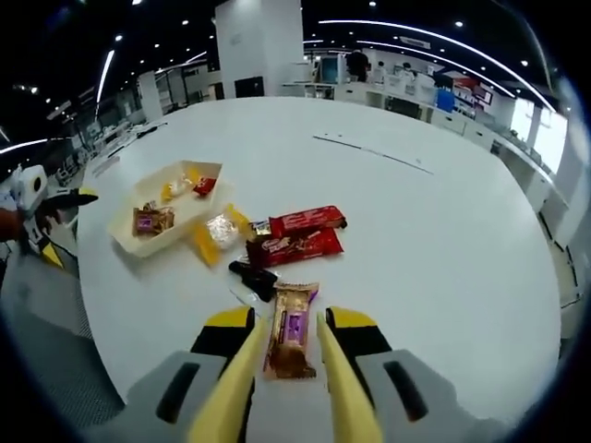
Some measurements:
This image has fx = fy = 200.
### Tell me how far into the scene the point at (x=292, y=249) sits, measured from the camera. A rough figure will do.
Around 19 centimeters

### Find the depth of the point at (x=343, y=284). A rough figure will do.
Around 18 centimeters

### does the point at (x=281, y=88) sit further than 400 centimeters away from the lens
No

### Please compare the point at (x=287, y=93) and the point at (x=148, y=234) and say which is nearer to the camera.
The point at (x=148, y=234)

